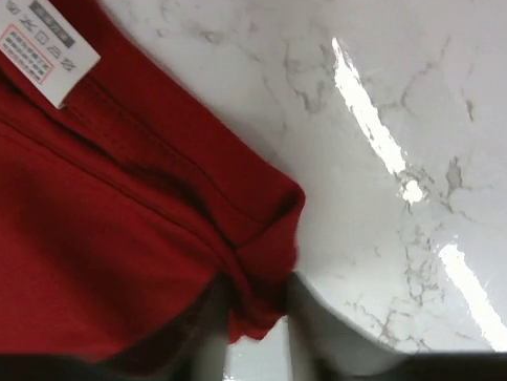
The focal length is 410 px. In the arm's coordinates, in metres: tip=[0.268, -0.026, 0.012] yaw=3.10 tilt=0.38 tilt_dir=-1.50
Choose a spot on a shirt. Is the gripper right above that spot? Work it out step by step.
Shirt: at (260, 259)
Going straight down, the gripper lands at: (256, 280)
Error right in the picture ~ 0.002 m
Error up in the picture ~ 0.010 m
Picture right, in the arm's axes = (cos(yaw), sin(yaw)) = (cos(3.10), sin(3.10)) = (-0.999, 0.042)
Picture up, in the arm's axes = (-sin(yaw), cos(yaw)) = (-0.042, -0.999)
Move = error right * picture right + error up * picture up = 0.002 * (-0.999, 0.042) + 0.010 * (-0.042, -0.999) = (-0.002, -0.010) m
Goal = tip + move = (0.268, -0.026) + (-0.002, -0.010) = (0.266, -0.036) m
Length of the move = sqrt((-0.002)**2 + (-0.010)**2) = 0.010 m
Lined up (within 0.02 m)? 0.010 < 0.02, so yes
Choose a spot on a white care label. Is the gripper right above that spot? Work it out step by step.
White care label: at (39, 39)
Going straight down, the gripper lands at: (256, 280)
Error right in the picture ~ -0.057 m
Error up in the picture ~ 0.081 m
Picture right, in the arm's axes = (cos(yaw), sin(yaw)) = (cos(3.10), sin(3.10)) = (-0.999, 0.042)
Picture up, in the arm's axes = (-sin(yaw), cos(yaw)) = (-0.042, -0.999)
Move = error right * picture right + error up * picture up = -0.057 * (-0.999, 0.042) + 0.081 * (-0.042, -0.999) = (0.054, -0.083) m
Goal = tip + move = (0.268, -0.026) + (0.054, -0.083) = (0.322, -0.109) m
Length of the move = sqrt(0.054**2 + (-0.083)**2) = 0.099 m
Lined up (within 0.02 m)? 0.099 >= 0.02, so no
